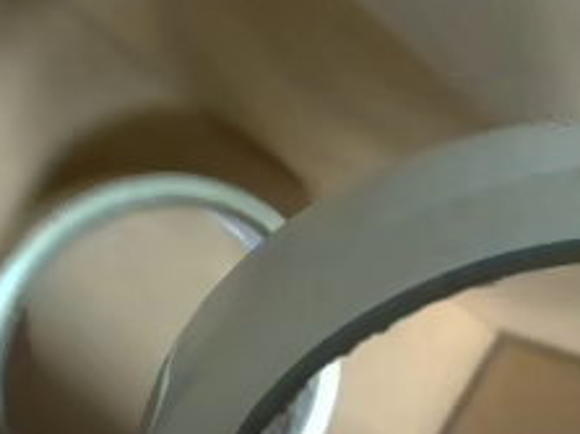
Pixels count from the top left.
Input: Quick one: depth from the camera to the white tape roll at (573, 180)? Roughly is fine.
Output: 76mm.
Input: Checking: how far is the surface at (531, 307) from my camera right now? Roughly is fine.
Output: 233mm.
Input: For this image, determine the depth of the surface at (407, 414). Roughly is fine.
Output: 255mm.
